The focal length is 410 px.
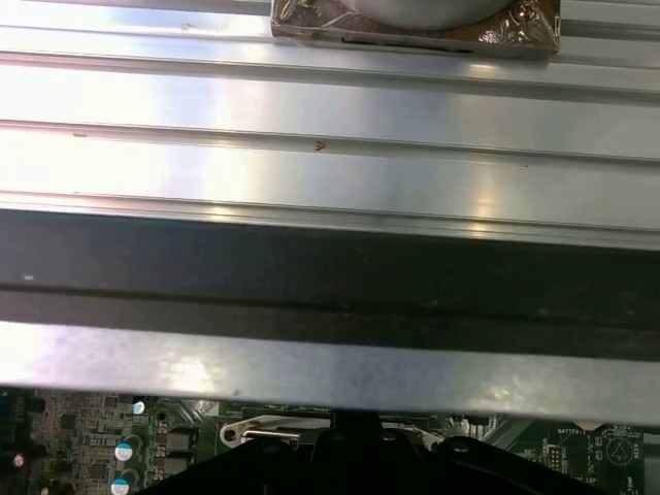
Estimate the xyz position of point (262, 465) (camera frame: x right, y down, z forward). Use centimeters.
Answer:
(-1.6, 5.2, 9.8)

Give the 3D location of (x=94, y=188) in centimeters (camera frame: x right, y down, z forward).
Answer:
(-12.7, -3.5, 22.1)

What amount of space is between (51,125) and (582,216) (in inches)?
11.72

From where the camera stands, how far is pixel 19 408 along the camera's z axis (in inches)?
7.29

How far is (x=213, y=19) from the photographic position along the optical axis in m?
0.23

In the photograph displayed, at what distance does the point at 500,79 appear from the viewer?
0.23 meters

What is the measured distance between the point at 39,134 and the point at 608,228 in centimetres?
31.9

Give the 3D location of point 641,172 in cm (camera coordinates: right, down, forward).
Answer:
(17.6, -4.5, 22.7)

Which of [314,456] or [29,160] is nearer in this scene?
[314,456]

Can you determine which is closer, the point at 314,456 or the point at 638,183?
the point at 314,456

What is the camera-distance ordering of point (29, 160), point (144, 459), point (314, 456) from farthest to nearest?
1. point (29, 160)
2. point (144, 459)
3. point (314, 456)

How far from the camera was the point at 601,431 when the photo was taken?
0.19 m

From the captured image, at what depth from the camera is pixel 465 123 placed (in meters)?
0.23

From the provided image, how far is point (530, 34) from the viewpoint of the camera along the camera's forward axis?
223 millimetres

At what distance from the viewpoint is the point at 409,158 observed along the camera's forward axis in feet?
0.75

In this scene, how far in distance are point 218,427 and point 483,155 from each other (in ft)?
0.64

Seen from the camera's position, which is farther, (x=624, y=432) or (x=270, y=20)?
(x=270, y=20)

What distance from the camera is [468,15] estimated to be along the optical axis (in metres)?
0.22

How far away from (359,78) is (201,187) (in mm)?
108

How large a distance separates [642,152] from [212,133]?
24.1cm

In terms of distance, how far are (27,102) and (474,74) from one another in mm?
250

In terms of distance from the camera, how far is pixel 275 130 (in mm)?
227

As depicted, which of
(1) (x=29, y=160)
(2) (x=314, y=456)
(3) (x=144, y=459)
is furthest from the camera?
(1) (x=29, y=160)
